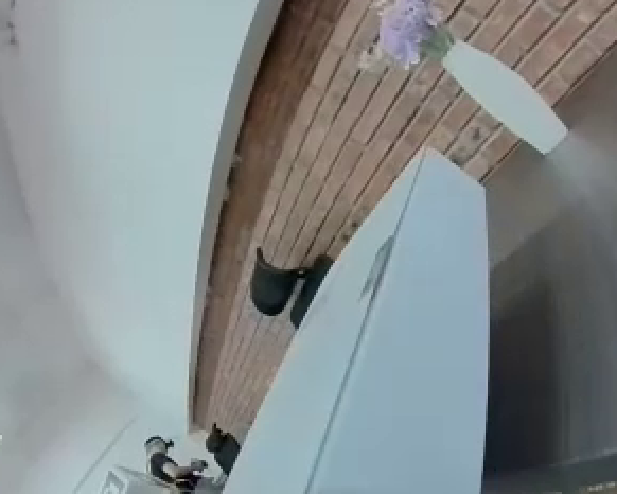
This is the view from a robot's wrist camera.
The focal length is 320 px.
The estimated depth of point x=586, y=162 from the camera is 30.3 centimetres.
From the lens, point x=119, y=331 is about 237.5 centimetres away.
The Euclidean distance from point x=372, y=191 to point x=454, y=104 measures 33.4 centimetres.
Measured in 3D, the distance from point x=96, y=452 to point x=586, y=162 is 460.0 centimetres.
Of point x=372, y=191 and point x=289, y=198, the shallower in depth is point x=372, y=191.
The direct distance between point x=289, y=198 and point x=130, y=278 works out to 117.2 centimetres.
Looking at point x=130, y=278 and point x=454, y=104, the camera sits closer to point x=454, y=104.
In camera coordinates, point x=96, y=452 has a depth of 295.1 centimetres.
